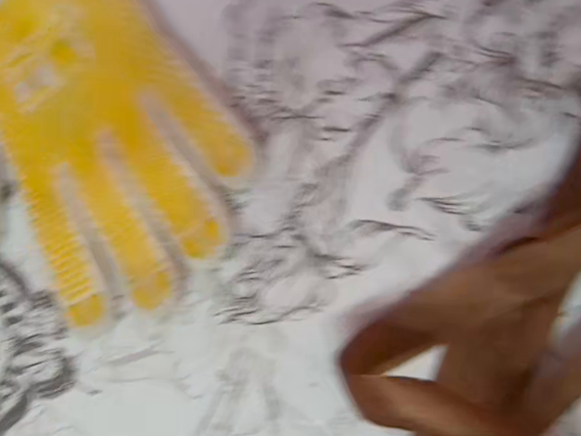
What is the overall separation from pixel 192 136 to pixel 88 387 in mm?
124

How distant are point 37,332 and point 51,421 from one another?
4.3 centimetres

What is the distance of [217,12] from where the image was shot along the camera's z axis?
0.268 metres

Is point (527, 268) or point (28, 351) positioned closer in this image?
point (527, 268)

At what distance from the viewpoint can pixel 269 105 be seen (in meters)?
0.259

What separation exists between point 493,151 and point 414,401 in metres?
0.097

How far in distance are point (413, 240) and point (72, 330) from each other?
16.2 cm

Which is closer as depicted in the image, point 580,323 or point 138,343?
point 580,323

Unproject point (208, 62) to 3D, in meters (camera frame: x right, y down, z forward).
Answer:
(-0.040, -0.066, 0.266)

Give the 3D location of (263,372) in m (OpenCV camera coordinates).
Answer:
(-0.013, 0.063, 0.246)

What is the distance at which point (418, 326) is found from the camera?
0.237 metres

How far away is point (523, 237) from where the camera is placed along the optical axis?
0.744 feet

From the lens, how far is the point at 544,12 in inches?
9.72

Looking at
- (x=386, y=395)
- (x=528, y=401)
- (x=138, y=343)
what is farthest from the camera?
(x=138, y=343)

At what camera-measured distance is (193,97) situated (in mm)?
258

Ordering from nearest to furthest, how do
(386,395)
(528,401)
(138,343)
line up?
1. (386,395)
2. (528,401)
3. (138,343)

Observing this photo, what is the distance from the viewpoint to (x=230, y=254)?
0.832 ft

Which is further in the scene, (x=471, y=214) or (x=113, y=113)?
(x=113, y=113)

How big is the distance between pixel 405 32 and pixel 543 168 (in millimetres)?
73

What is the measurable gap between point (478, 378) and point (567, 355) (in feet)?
0.101

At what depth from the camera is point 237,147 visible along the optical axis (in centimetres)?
25.3

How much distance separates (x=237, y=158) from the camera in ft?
0.828

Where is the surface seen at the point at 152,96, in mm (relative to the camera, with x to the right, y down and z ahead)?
(-66, -53, 262)
